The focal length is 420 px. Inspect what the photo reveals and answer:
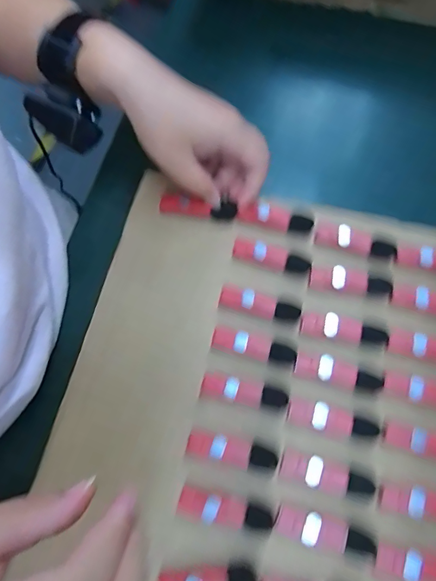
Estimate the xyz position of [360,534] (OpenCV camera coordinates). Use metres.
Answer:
(0.095, 0.161, 0.289)

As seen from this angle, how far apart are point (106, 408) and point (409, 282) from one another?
0.255m

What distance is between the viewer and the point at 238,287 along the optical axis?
1.099ft

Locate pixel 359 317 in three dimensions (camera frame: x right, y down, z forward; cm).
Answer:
(11.1, 2.0, 32.7)

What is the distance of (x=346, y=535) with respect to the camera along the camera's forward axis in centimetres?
28.9

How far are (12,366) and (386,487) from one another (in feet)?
0.887

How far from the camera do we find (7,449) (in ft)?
0.985

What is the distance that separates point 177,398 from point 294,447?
0.091m

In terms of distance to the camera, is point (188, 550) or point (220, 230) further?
point (220, 230)

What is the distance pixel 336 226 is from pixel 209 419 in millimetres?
189

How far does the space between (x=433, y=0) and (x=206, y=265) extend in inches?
14.17

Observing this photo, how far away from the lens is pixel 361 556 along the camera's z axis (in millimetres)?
286

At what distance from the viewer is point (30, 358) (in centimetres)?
30.9

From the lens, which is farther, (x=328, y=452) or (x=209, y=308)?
(x=209, y=308)

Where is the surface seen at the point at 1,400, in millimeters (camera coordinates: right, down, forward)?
(-147, 73, 292)

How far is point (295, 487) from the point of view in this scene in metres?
0.296

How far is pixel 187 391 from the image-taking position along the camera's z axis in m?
0.320

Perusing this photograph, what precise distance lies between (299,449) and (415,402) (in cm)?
9.1

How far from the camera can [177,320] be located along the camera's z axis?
335mm

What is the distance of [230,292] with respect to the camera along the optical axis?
0.334m
